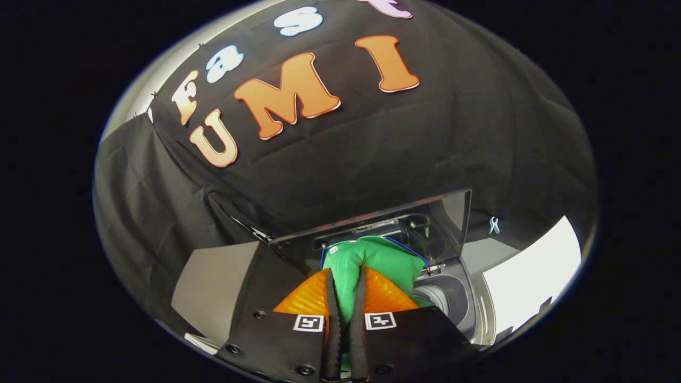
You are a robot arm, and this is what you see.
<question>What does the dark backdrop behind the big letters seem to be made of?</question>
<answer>It seems to be made of black fabric, as it has creases and folds.</answer>
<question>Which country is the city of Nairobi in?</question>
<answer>Nairobi is in Kenya.</answer>
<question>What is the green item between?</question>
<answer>The gripper's two fingers</answer>
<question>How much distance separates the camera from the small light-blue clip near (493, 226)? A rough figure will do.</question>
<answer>0.90 metres</answer>
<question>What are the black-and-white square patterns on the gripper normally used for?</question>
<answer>They are markers that let a camera track the position of the gripper's fingers.</answer>
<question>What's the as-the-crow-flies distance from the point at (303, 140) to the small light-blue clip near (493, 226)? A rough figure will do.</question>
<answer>1.37 metres</answer>
